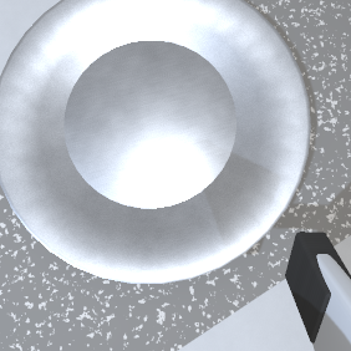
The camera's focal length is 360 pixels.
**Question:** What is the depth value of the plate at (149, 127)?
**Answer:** 30.1 centimeters.

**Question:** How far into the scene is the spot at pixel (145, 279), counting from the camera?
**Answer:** 27.1 centimeters.

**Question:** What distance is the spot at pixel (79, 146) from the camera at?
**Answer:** 29.9 centimeters.

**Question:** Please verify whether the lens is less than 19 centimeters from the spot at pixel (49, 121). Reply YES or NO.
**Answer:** NO.

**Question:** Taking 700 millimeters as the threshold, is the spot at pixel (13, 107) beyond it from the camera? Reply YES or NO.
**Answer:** NO.

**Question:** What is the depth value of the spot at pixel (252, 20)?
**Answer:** 29.2 centimeters.

